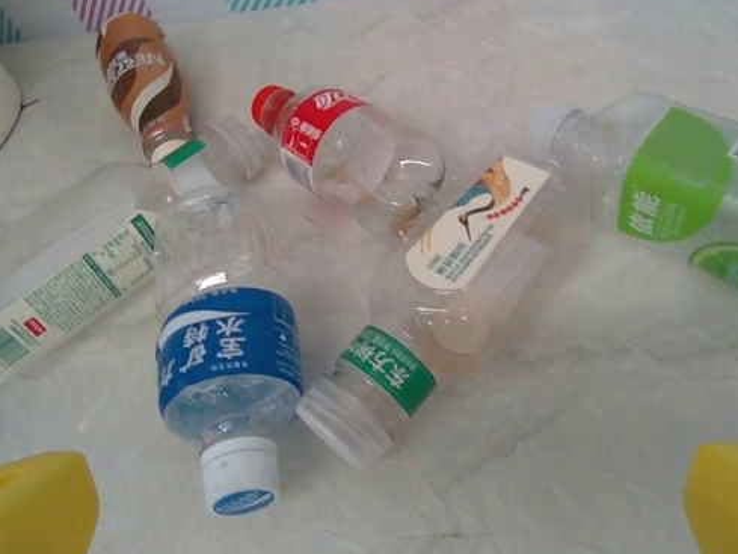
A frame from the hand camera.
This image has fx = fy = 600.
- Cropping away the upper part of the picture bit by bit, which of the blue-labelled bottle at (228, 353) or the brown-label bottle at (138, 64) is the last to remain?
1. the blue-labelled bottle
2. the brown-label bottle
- 1
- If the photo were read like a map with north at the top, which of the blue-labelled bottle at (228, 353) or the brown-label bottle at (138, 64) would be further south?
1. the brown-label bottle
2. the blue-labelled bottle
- 2
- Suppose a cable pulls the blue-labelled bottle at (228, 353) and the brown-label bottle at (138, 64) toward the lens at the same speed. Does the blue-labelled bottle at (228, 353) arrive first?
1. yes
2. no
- 1
